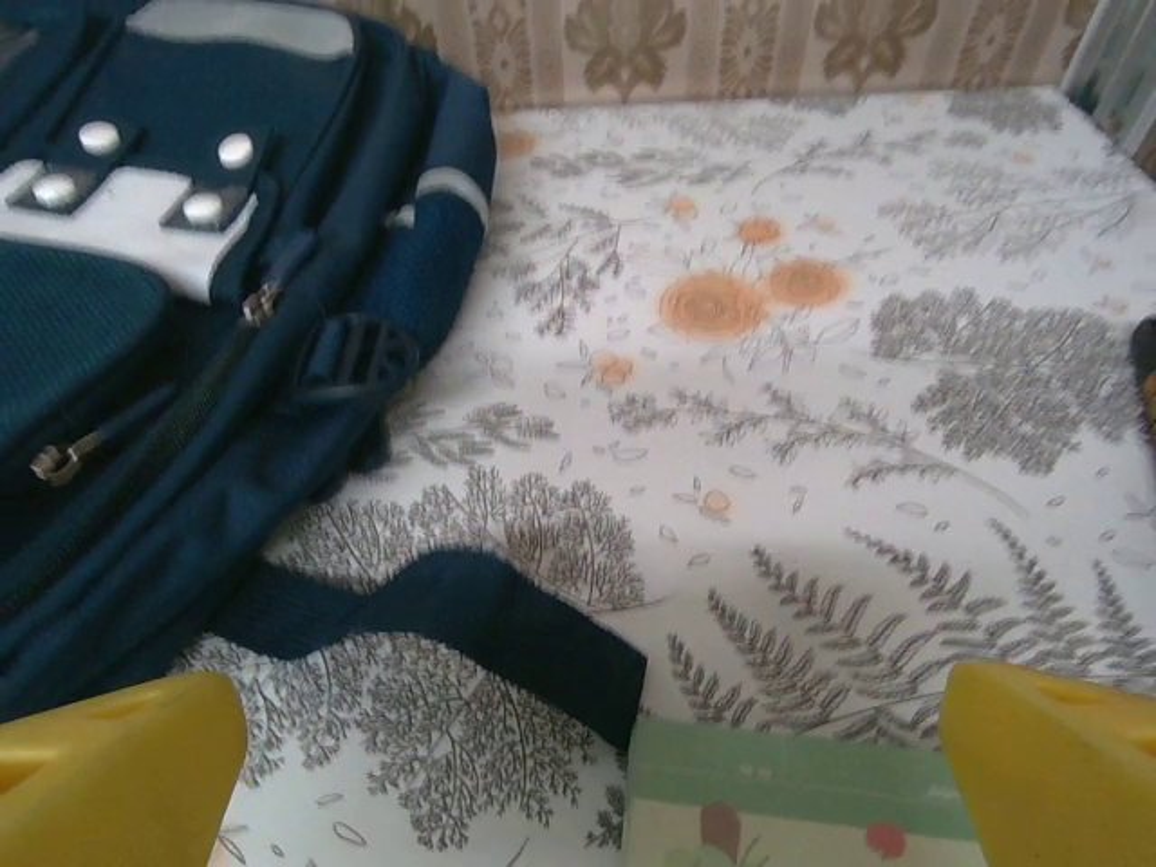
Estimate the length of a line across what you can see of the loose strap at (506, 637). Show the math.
Real size ≈ 11.5 cm
Opposite edges: (258, 571), (644, 675)
Size in the image = √((644 − 258)² + (675 − 571)²) = 400 px
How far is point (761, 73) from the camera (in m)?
0.414
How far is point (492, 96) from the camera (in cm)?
41.8
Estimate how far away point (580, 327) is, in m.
0.272
